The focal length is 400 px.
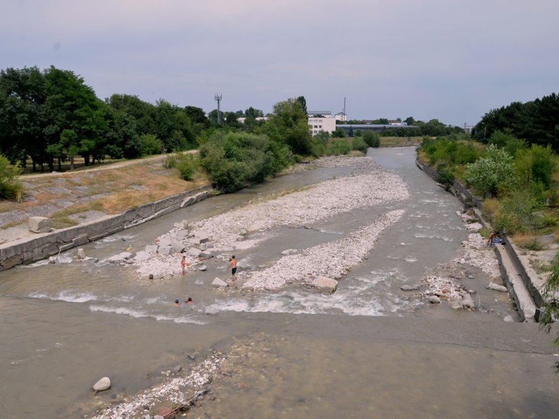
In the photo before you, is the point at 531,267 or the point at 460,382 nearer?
the point at 460,382

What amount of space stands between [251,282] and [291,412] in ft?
25.1

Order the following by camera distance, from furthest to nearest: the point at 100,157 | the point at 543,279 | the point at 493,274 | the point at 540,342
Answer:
the point at 100,157 > the point at 493,274 > the point at 543,279 > the point at 540,342

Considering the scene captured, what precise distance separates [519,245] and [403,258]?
520 centimetres

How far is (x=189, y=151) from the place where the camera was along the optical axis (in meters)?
53.4

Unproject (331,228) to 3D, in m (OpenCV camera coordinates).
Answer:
(3.23, 1.22, 25.17)

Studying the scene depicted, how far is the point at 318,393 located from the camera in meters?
9.38

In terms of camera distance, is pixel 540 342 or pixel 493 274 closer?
pixel 540 342

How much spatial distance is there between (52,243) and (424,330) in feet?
60.9

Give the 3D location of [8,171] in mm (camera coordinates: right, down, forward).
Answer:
(-16797, -2380, 24193)

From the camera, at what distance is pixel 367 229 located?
24.7 meters

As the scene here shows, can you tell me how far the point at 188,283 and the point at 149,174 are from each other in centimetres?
2477

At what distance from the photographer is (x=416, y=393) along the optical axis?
946cm

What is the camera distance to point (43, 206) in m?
24.7

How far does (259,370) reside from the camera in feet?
33.5

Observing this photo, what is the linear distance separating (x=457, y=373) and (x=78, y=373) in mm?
9650

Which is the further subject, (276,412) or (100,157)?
(100,157)

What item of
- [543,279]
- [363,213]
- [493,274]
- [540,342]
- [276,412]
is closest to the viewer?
[276,412]

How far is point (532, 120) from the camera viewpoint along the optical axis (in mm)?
50245

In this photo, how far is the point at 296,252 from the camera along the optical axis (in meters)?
20.0

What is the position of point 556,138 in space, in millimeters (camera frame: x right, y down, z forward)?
(30168, -7721, 44458)

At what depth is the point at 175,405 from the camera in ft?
28.9

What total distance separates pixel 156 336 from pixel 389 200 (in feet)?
91.2
